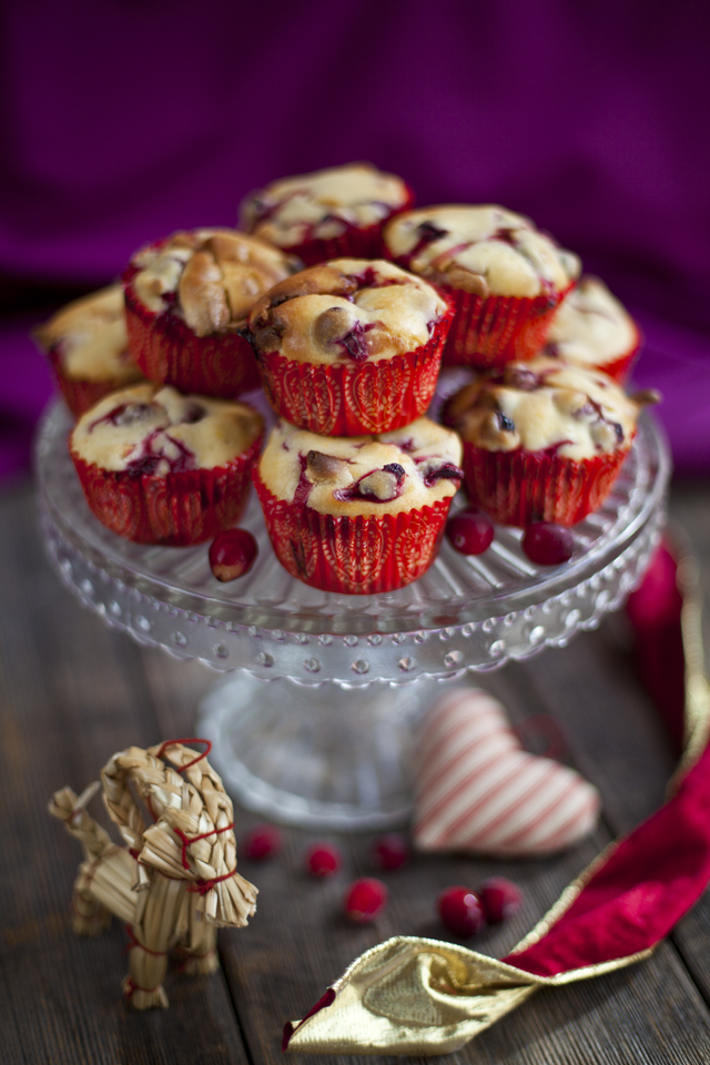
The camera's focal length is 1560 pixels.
At what distance from the camera does the baked pastry at (544, 439) appear (inches)? No need to be exact. Spell it out.
Answer:
twenty-two inches
Quick one: depth of the cranberry muffin at (357, 503) (inches)? No need to be exact. Spell it out.
Answer:
twenty inches
Give me the direct distance from the straw goat ornament at (158, 863) to the glass cake stand at (342, 638). In inches, please. No need to be exact. Spell it out.
Answer:
four inches
Between the red paper cupcake liner at (352, 544) and the baked pastry at (544, 439), what's the distance (inches)? No need to be exact. Spell it out.
Answer:
three inches
I want to know how far the glass cake stand is from the camera. In inches, please. No need to be exact. Spell it out.
Answer:
twenty-one inches
I want the depth gap: how far behind the point at (140, 912) is the point at (247, 813) (inches)? No need to be exact. Spell it out.
Answer:
four inches
Of the red paper cupcake liner at (352, 544) and the point at (651, 462), which is a longer way from the camera?
Answer:
the point at (651, 462)
Estimate the distance from the camera to the straw goat ornament at (158, 863). In inches, please. No need to be exact. Spell it out.
Answer:
nineteen inches
